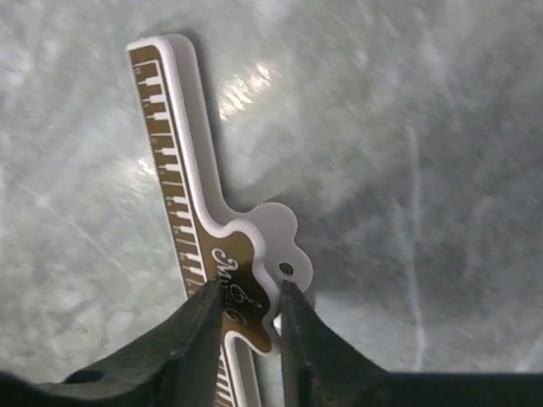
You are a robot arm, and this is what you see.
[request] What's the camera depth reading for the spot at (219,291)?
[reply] ~0.129 meters.
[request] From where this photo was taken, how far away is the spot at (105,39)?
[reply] ~0.147 meters.
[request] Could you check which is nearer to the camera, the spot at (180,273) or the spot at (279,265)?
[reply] The spot at (279,265).
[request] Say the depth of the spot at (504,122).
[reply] ~0.121 meters.
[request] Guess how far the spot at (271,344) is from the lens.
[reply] ~0.138 meters.
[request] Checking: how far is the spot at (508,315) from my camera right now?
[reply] ~0.137 meters.
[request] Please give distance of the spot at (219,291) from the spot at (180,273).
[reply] ~0.043 meters.
